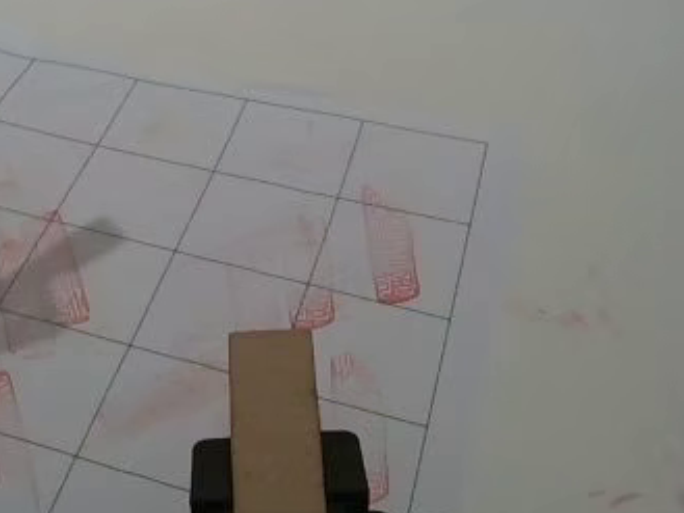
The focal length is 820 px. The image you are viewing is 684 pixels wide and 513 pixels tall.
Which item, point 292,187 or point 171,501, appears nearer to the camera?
point 171,501

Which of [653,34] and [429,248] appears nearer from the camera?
[429,248]

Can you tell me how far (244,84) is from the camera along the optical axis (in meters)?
0.27

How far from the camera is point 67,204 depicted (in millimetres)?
238

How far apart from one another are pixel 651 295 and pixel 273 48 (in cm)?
14.0

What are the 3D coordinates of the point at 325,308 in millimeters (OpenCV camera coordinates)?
(-5, 14, 221)

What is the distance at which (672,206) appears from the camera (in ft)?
0.80

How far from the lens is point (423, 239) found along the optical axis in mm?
234

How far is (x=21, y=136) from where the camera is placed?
0.25m

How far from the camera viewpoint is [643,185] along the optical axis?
248 mm

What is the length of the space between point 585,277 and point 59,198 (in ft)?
0.50

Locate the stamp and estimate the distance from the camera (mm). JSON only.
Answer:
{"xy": [279, 435], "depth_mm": 160}

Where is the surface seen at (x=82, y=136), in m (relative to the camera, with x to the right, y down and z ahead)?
(-0.082, -0.038, 0.252)

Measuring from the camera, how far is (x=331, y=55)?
27.3cm

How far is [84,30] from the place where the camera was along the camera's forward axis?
279 millimetres

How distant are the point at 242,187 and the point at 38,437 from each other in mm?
92

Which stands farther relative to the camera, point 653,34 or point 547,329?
point 653,34

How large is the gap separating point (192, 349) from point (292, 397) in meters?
0.06
